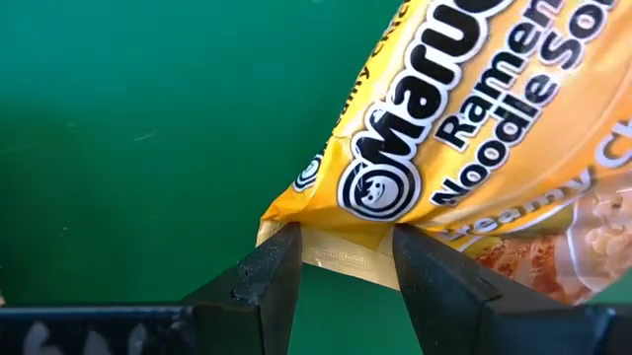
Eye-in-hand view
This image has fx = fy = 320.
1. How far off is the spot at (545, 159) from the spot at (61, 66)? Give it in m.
0.138
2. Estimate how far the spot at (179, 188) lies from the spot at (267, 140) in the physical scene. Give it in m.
0.031
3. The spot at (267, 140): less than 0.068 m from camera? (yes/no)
no
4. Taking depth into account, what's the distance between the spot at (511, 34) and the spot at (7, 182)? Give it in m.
0.141
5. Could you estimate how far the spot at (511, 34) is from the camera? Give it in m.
0.076
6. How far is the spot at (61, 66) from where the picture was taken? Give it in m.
0.091
